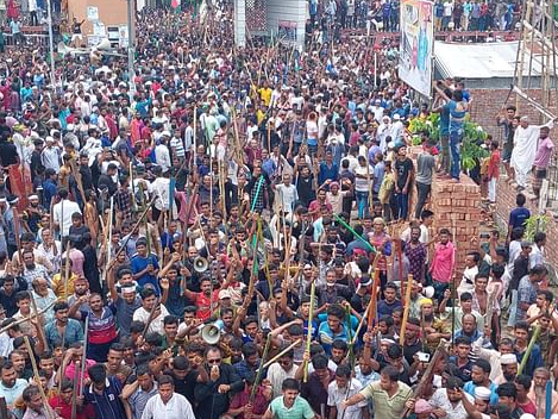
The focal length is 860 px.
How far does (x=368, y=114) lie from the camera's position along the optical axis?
18.2 meters

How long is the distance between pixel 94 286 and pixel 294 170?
4.82 metres

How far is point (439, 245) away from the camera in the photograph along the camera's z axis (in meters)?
10.3

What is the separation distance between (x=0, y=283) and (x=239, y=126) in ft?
28.8

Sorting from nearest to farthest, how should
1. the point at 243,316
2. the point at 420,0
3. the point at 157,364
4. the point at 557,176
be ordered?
the point at 157,364 < the point at 243,316 < the point at 557,176 < the point at 420,0

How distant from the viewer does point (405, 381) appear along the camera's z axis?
751 cm

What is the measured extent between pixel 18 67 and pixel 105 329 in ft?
65.0

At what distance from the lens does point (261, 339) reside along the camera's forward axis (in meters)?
8.18

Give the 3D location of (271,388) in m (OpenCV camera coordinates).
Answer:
(-0.06, 1.55, 7.40)

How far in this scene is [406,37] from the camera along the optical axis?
21579 mm

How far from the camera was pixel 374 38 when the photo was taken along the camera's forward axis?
34.3 metres

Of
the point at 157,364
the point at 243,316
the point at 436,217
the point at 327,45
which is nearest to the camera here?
the point at 157,364

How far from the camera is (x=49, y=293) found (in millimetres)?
8952

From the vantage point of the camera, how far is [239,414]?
7.30 metres

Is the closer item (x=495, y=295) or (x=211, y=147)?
(x=495, y=295)

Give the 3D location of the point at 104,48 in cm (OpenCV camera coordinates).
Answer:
(-633, -584, 3102)

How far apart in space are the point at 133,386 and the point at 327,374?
1671 millimetres

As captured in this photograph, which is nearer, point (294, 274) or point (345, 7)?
point (294, 274)

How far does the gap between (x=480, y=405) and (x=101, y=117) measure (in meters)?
11.8

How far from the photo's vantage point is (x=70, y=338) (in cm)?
815

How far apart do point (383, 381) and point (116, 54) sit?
1010 inches

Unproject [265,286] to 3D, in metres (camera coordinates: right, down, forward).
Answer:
(-0.15, 0.85, 9.53)

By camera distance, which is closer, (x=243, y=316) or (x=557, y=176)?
(x=243, y=316)
